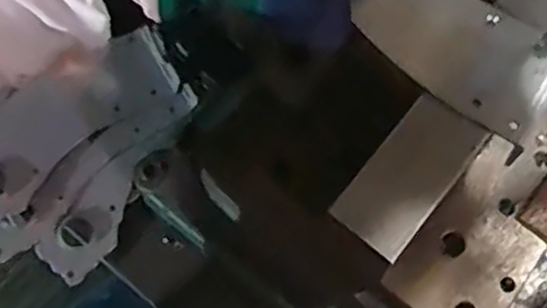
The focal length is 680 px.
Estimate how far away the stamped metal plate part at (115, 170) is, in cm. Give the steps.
Opposite edges: (185, 86), (70, 286)
Actual size ≈ 17.1 cm
Apparent size = √((185 - 70)² + (286 - 86)²) = 231 px
Depth = focal length · actual size / apparent size = 680 · 17.1 / 231 = 50.3 cm
